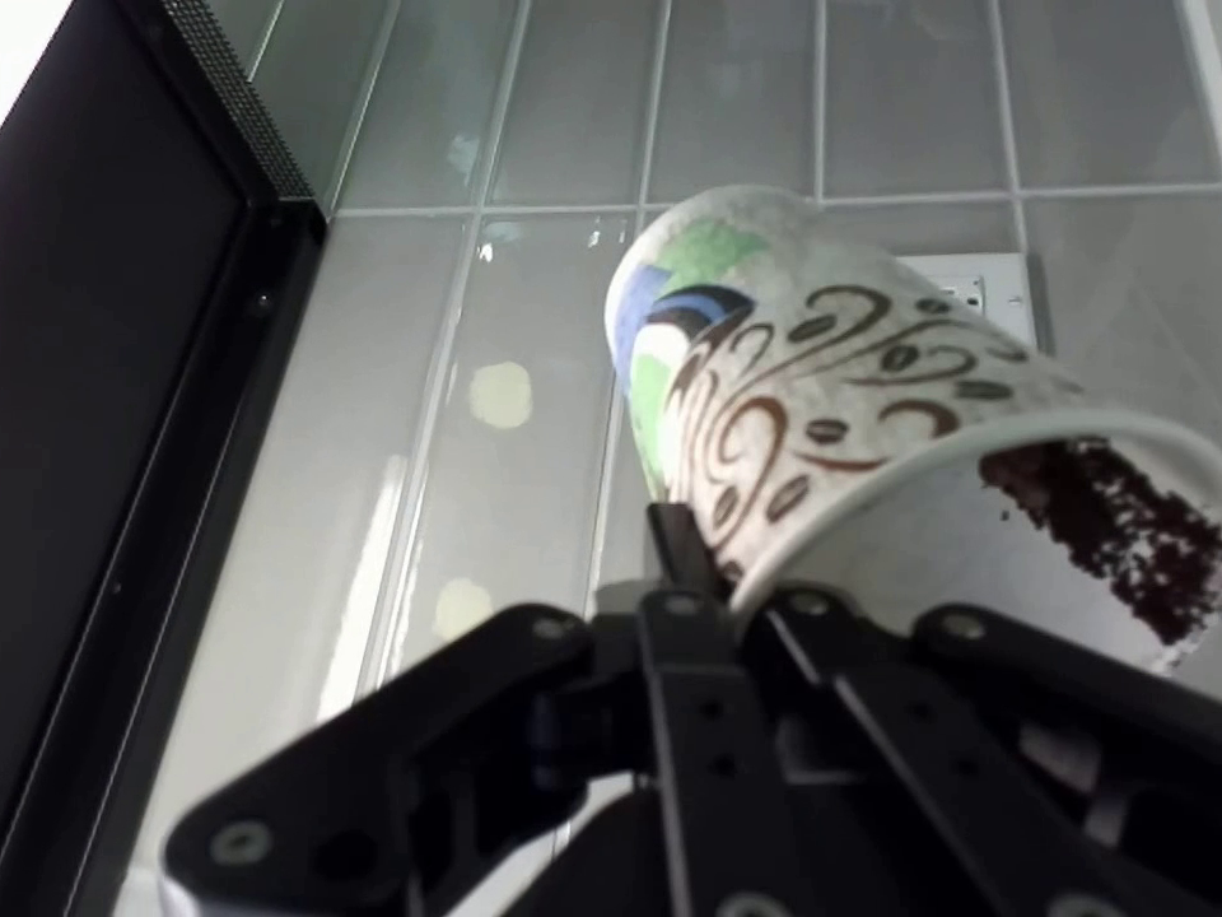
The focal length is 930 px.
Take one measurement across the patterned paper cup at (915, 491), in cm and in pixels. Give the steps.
True span ≈ 12.2 cm
Opposite edges: (605, 309), (1186, 651)
Span in the image = √((1186 - 605)² + (651 - 309)²) = 674 px
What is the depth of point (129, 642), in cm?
46.8
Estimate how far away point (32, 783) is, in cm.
42.5
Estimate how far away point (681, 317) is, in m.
0.172
